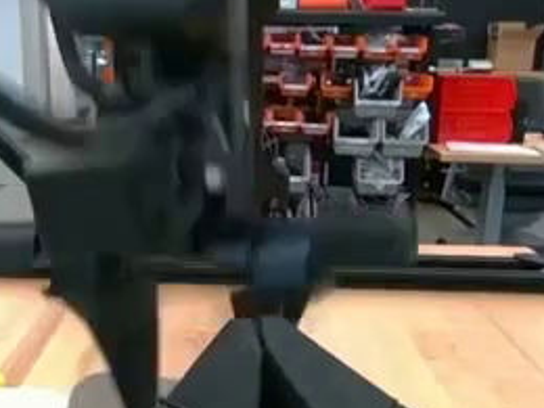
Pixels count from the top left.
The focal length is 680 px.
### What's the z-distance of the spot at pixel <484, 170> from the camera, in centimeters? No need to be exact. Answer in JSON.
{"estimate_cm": 259}

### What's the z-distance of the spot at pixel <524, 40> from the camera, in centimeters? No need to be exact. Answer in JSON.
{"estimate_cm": 386}

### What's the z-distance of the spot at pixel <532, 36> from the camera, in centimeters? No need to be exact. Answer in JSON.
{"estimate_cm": 386}

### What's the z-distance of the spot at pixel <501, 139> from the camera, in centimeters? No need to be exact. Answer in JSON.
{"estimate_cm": 238}

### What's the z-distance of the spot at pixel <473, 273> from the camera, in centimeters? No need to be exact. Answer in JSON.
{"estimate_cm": 74}

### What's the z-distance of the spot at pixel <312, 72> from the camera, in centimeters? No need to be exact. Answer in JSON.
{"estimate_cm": 224}

